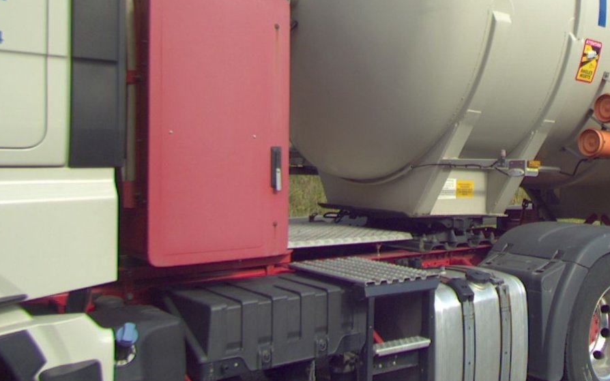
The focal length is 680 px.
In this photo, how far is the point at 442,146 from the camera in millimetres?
3806

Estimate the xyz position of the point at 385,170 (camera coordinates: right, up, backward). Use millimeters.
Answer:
(487, 116, -4050)

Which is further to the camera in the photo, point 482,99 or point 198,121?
point 482,99

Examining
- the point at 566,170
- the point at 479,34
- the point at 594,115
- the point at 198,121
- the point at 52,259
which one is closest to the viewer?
the point at 198,121

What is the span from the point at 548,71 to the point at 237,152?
1.97 m

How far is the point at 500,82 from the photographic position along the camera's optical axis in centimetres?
352

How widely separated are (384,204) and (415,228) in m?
0.32

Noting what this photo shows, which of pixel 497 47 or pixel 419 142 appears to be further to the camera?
pixel 419 142

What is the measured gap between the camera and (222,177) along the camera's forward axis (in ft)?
9.11

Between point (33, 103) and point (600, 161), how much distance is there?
383 cm

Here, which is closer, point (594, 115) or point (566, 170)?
point (594, 115)

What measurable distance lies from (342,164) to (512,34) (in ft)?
4.48

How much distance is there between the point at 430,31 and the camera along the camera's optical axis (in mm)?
3415

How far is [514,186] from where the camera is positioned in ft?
13.5

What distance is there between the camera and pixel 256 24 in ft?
9.32

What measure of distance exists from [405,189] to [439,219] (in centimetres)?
28

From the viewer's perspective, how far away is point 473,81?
11.4 ft

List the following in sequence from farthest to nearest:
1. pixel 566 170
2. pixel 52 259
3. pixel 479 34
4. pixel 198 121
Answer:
pixel 566 170, pixel 52 259, pixel 479 34, pixel 198 121

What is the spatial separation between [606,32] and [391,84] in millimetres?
1412

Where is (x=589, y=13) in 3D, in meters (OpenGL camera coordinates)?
(1.65, 0.99, -3.71)

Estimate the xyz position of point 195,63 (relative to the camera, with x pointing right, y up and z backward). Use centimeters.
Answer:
(-41, 47, -270)

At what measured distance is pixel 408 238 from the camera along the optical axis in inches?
160

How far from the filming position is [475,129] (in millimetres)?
3684
